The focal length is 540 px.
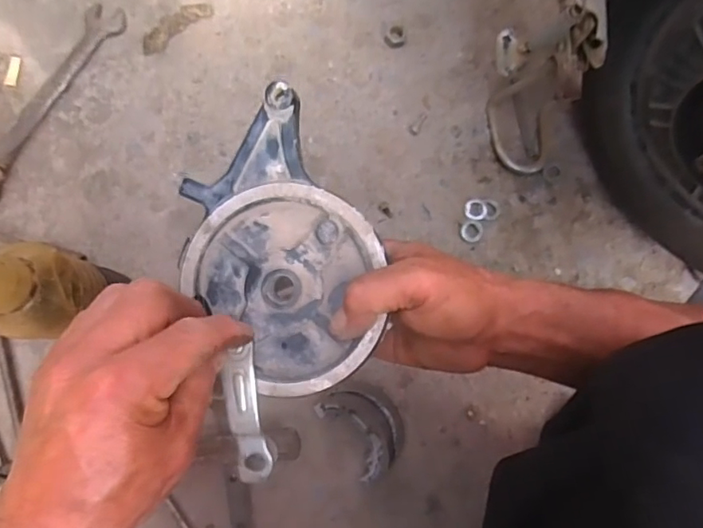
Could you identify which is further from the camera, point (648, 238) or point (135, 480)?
point (648, 238)

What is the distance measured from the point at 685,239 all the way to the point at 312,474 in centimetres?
46.1

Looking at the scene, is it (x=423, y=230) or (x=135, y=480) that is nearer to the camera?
(x=135, y=480)

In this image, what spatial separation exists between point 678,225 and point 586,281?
10.8 cm

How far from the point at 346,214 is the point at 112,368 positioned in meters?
0.149

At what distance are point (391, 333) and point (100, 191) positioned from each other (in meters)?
0.418

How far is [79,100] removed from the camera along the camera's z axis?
615 mm

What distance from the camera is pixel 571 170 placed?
630 mm

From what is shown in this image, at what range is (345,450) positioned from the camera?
55.7 cm

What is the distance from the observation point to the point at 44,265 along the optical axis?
414mm

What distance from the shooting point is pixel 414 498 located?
55.9cm

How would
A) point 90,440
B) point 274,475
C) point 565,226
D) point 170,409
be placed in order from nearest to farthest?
point 90,440 → point 170,409 → point 274,475 → point 565,226

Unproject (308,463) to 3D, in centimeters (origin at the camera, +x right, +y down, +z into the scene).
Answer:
(-4.5, 20.8, 55.8)

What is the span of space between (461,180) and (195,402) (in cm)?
43.5

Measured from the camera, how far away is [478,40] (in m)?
0.644

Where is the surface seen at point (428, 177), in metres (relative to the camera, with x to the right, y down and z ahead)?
(0.088, -0.099, 0.614)

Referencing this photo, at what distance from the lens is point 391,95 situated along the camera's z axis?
63.1cm

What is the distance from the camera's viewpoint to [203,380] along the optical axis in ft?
0.940

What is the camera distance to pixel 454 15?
64.9 centimetres

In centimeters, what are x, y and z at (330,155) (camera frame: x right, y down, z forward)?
(-2.4, -12.4, 61.1)

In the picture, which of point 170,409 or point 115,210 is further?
point 115,210

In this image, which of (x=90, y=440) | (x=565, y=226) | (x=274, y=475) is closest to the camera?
(x=90, y=440)

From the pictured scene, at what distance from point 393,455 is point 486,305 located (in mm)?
313
